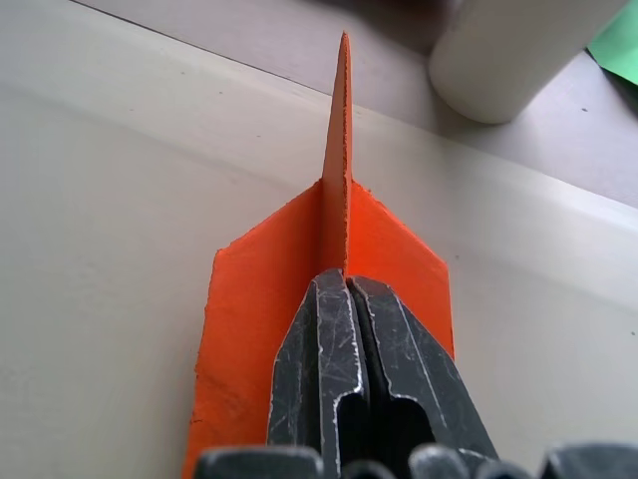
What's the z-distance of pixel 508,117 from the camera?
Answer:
21.4 cm.
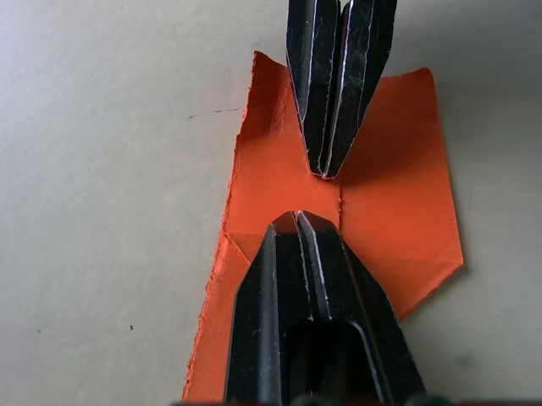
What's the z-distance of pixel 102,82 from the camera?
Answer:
15.0 cm.
